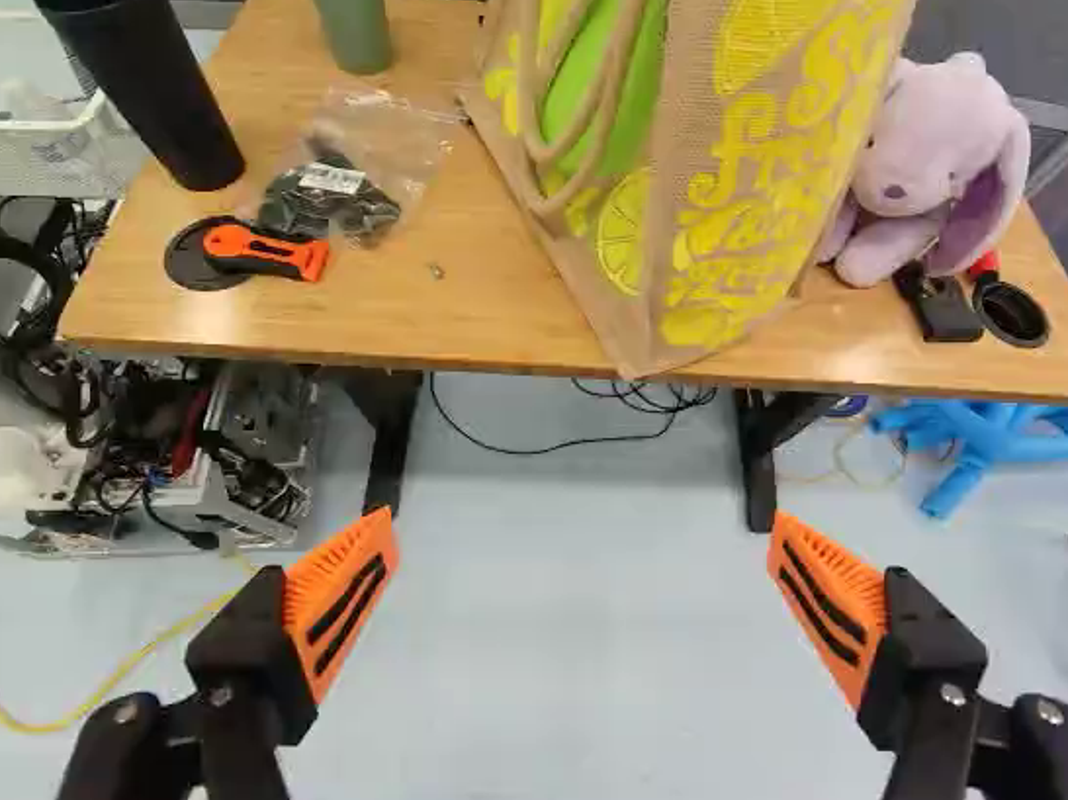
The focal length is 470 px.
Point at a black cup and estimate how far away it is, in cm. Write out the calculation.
Position in the image: (143, 73)
Edge pixels: (100, 88), (182, 31)
Span in pixels = √((182 - 100)² + (88 - 31)²) = 100 px
True span ≈ 8.1 cm
Distance = focal length × true span / span in pixels = 470 × 8.1 / 100 = 38.1 cm
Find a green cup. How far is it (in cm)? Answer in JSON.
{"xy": [341, 2], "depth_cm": 49.2}
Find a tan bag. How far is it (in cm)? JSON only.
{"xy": [767, 175], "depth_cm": 28.4}
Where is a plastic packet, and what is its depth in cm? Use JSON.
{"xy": [358, 182], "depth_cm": 44.9}
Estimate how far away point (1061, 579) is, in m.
1.14
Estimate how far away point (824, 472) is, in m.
1.20
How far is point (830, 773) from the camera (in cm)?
91.0
